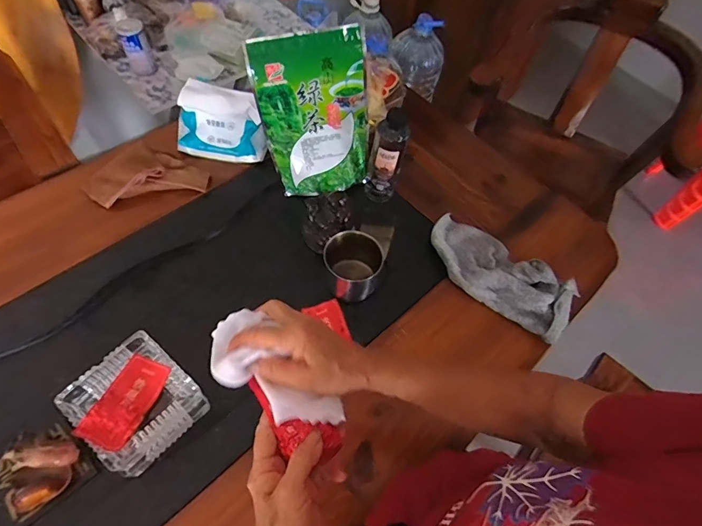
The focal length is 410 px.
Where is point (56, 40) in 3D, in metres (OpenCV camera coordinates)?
(-0.899, -0.680, 1.268)

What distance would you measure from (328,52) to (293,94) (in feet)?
0.268

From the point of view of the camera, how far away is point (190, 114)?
75.0 centimetres

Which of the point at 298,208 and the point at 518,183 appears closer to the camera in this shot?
the point at 298,208

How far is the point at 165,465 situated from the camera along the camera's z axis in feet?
1.700

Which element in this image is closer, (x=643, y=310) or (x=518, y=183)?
(x=518, y=183)

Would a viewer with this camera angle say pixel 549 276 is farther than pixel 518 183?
No

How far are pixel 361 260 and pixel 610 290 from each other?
142.0cm

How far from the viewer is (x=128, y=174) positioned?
0.708 m

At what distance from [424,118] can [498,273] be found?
37.2cm

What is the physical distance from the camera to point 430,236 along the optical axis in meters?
0.701

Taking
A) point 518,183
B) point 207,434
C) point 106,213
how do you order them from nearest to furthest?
1. point 207,434
2. point 106,213
3. point 518,183

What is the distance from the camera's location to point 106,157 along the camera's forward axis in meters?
0.724

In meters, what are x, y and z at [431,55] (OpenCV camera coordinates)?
(0.309, -0.795, 1.582)

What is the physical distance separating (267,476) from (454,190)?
0.602 m

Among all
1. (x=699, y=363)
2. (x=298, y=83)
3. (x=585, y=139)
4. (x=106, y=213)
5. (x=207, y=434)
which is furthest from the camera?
(x=699, y=363)

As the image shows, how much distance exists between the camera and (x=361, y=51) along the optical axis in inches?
24.19

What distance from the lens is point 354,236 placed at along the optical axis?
2.096 feet

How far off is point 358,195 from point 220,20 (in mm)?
794

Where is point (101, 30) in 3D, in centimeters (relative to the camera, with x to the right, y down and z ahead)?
(-68.5, -64.0, 114.1)

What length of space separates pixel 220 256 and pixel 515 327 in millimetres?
488

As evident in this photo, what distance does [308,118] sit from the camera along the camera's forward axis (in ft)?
2.224

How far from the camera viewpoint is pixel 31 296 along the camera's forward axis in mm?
630
